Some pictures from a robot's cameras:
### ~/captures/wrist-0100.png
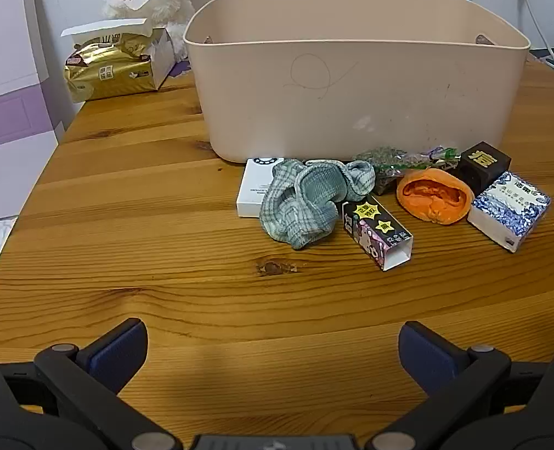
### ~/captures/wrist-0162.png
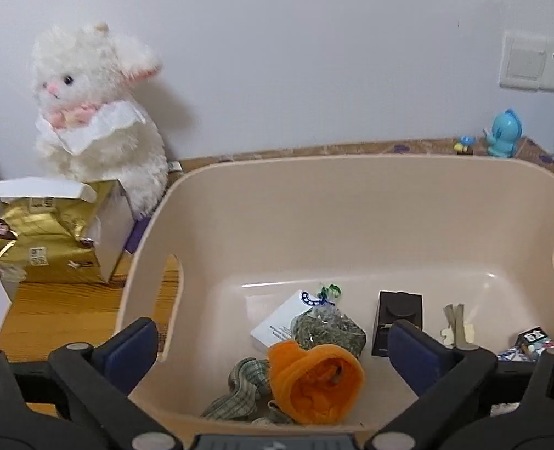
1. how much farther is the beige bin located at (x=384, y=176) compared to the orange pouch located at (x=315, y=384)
Around 0.077 meters
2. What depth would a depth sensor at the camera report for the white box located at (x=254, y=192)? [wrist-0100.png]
Around 0.317 meters
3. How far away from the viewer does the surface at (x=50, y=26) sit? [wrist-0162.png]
Around 0.429 meters
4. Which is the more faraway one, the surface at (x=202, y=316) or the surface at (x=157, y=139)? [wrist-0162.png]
The surface at (x=157, y=139)
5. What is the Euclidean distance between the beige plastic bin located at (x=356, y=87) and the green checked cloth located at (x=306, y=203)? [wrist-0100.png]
Around 0.104 meters
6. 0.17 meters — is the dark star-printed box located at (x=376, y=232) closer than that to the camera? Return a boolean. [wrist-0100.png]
False
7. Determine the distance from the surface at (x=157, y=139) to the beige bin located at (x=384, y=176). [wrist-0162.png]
Around 0.303 meters
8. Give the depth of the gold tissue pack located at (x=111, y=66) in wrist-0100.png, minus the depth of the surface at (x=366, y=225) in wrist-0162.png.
0.167 meters
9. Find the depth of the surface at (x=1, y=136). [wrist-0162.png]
Around 0.504 meters
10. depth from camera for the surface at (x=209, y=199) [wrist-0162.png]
Around 0.301 meters
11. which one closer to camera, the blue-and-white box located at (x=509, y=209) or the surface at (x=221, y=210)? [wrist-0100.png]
The blue-and-white box located at (x=509, y=209)
